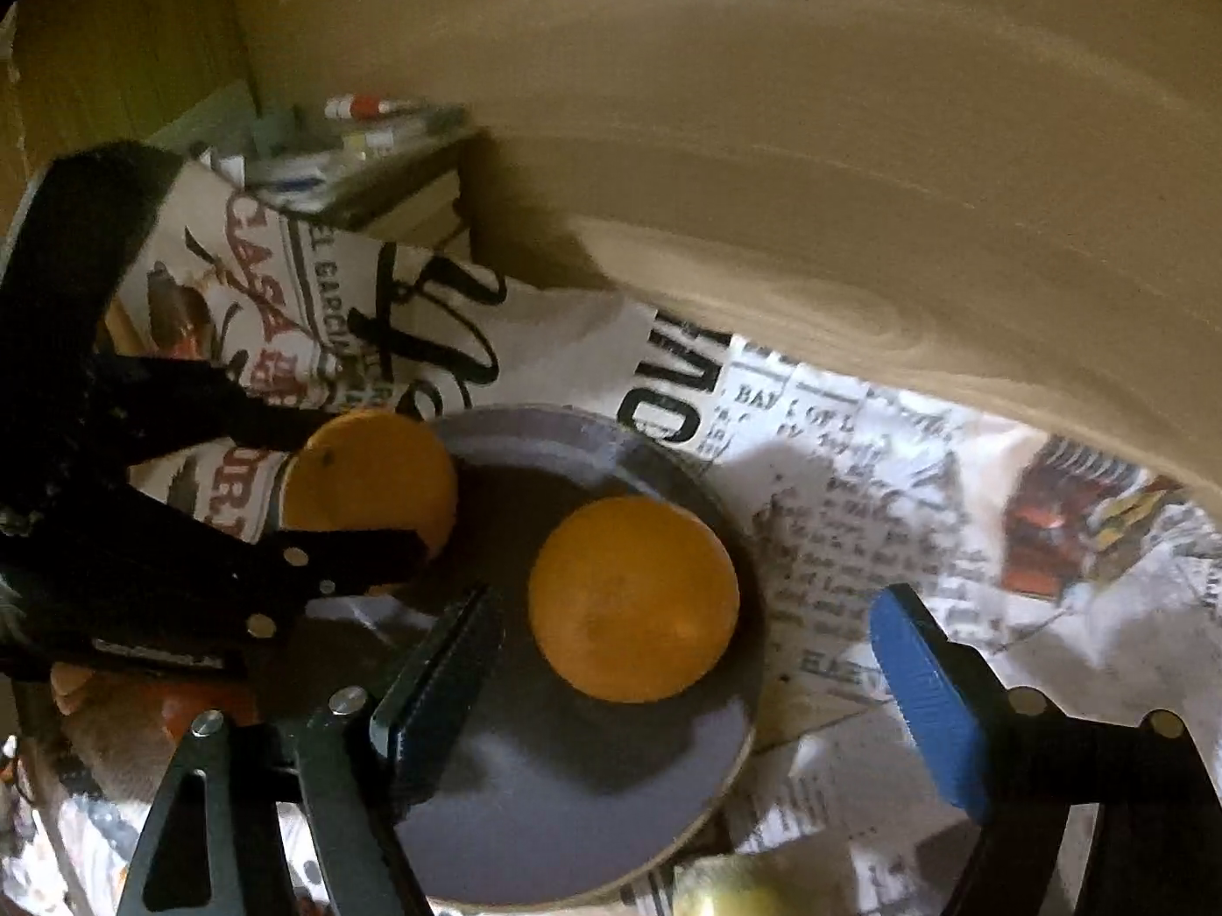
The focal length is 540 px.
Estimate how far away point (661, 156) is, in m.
0.22
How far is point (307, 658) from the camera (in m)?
0.16
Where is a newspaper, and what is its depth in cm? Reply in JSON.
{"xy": [1052, 553], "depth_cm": 21.4}
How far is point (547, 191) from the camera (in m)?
0.26
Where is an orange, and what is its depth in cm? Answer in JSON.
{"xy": [634, 589], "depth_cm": 14.1}
